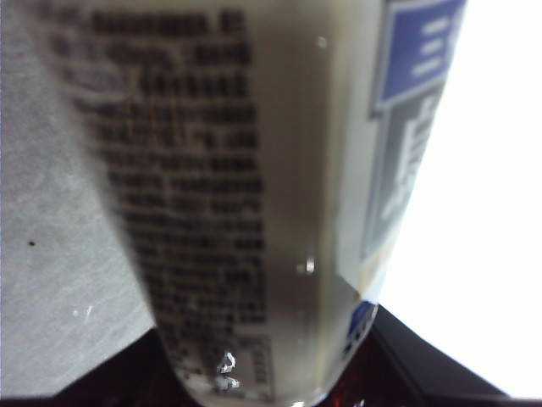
distance from camera to the surface at 163,158 (centimetres):
5.2
camera-to-surface at 431,374 distance (centimetres):
7.2
distant one of the surface at 487,70, the surface at 212,357:
surface at 487,70
lens-to-surface at 121,363 distance (centimetres):
7.7
